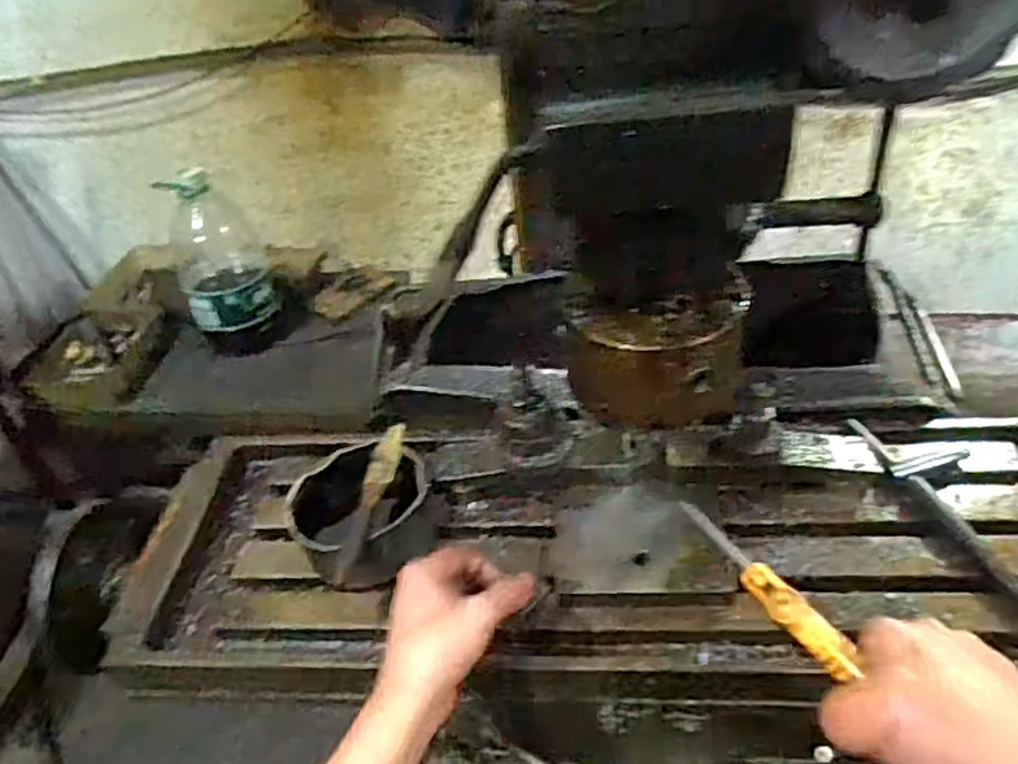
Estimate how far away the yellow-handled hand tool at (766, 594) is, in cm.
44.7
